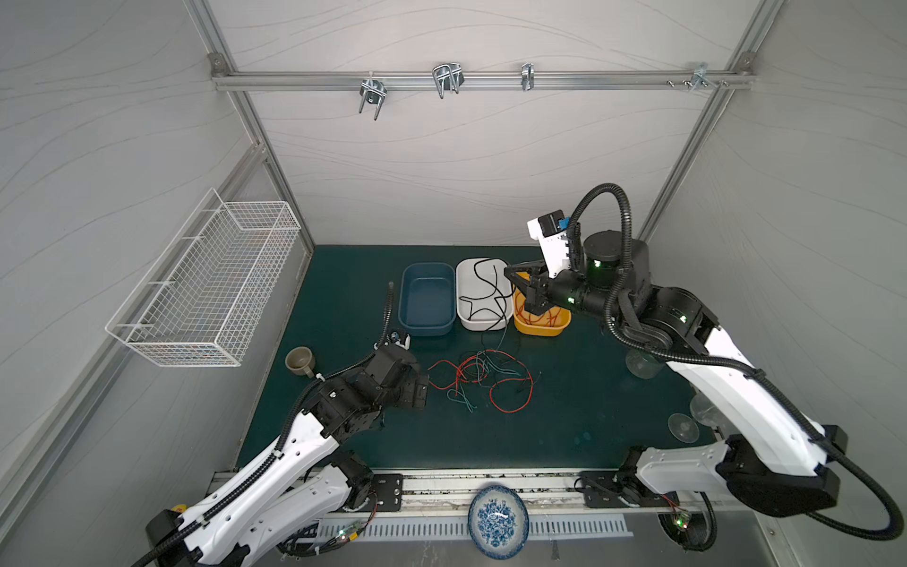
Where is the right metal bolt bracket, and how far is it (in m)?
(700, 77), 0.780 m
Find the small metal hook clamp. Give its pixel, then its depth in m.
(527, 81), 0.793 m
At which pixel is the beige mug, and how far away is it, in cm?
(299, 360), 93.0 cm
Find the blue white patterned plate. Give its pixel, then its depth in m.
(498, 520), 0.710 m
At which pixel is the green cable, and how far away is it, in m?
(480, 410), 0.868 m
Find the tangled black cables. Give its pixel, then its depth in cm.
(455, 415), 86.2 cm
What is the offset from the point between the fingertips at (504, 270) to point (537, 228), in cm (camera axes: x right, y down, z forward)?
3.7, -5.9, -9.1
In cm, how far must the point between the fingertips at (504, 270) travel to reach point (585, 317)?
16.7
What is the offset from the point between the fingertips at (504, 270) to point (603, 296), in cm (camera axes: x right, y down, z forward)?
10.2, 3.6, -16.7
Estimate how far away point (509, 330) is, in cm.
100.8
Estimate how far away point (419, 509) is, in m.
0.732
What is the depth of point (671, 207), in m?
1.112
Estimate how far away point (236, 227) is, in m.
0.809
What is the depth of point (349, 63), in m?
0.801
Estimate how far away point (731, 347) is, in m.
0.414
